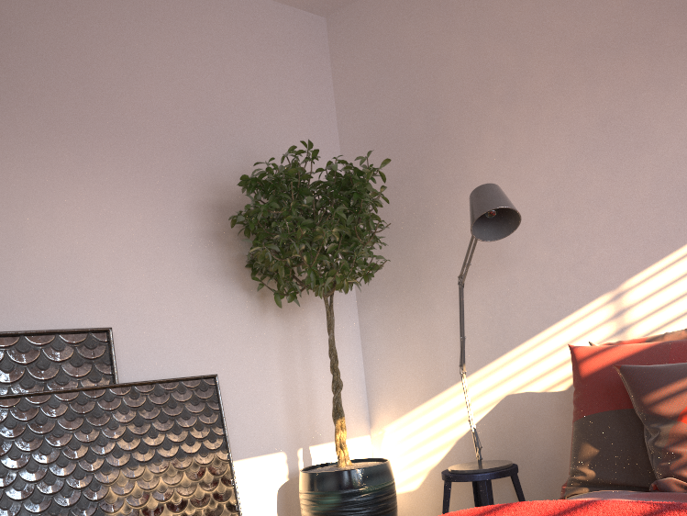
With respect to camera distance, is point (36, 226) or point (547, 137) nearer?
point (36, 226)

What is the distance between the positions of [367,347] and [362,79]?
4.66ft

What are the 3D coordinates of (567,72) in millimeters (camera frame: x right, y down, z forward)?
(960, -789, 3521)

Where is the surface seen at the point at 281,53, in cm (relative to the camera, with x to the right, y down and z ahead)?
(-32, -105, 433)

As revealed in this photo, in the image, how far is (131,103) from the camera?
3.64 m

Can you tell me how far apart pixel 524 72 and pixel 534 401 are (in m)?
1.47

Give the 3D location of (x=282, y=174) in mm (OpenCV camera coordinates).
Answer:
(-260, -350, 3520)

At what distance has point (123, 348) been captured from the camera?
11.1ft

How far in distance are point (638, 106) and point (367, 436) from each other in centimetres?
213

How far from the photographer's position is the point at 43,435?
9.54ft

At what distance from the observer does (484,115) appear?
382 centimetres

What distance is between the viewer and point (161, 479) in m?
3.16

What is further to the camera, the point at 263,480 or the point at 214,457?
the point at 263,480

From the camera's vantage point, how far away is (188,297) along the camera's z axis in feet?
12.0

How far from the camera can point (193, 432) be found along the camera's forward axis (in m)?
3.32

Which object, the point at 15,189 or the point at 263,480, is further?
the point at 263,480

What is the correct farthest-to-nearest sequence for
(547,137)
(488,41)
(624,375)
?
1. (488,41)
2. (547,137)
3. (624,375)

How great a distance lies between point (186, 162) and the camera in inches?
149

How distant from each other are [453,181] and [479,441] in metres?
1.26

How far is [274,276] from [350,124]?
114 cm

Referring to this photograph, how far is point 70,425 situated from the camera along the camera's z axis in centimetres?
299

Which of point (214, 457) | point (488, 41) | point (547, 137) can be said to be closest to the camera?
point (214, 457)

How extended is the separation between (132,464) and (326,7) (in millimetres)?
2641
